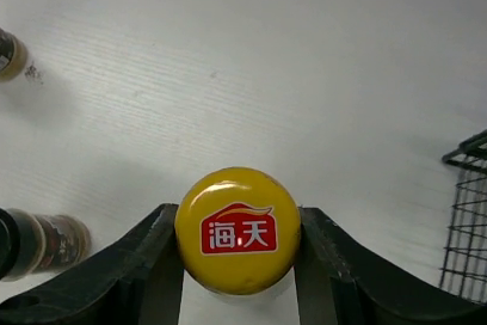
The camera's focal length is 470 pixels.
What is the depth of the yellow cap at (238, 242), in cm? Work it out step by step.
Actual span ≈ 3.2 cm
Opposite edges: (238, 167), (238, 294)
Span in pixels = 294 − 167 = 127 px
Distance = focal length × actual span / span in pixels = 470 × 3.2 / 127 = 11.8 cm
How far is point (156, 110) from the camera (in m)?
0.351
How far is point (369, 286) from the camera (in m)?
0.081
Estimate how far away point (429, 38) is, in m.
0.350
